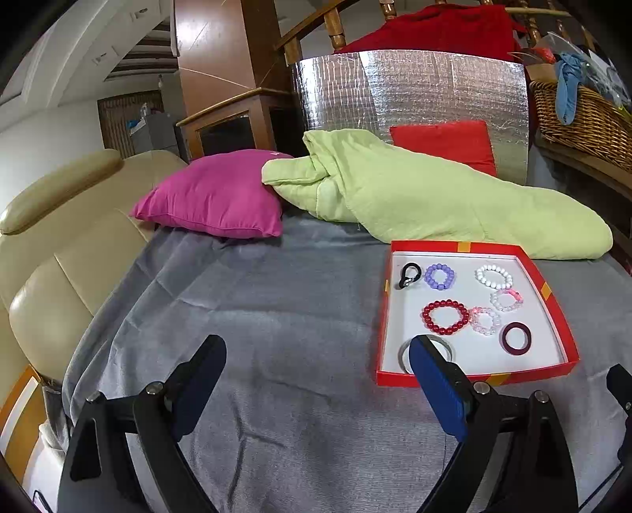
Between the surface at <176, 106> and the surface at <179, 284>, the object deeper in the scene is the surface at <176, 106>.
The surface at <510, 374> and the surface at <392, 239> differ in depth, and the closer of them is the surface at <510, 374>.
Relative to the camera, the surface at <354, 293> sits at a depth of three hundred sixty-eight millimetres.
